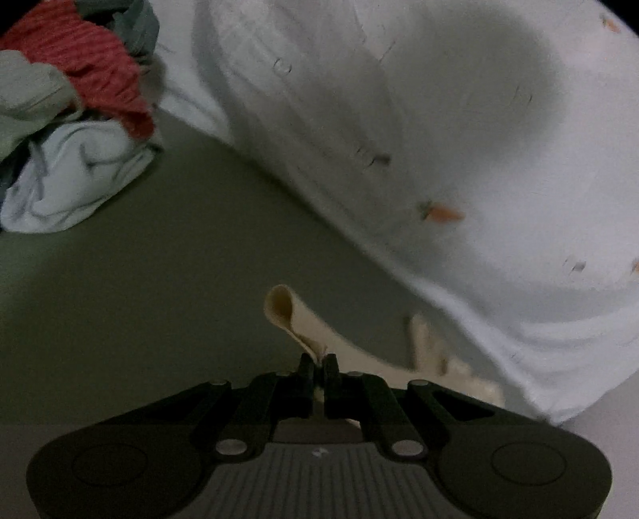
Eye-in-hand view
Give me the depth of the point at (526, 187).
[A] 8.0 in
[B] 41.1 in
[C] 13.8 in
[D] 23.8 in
C
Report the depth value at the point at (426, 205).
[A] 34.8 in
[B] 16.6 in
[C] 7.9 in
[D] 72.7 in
B
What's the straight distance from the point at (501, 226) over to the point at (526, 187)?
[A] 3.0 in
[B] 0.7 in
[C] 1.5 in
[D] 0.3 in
A
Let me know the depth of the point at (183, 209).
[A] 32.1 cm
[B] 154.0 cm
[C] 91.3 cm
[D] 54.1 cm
A
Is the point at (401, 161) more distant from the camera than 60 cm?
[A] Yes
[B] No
B
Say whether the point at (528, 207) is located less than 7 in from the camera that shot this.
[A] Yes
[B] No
B
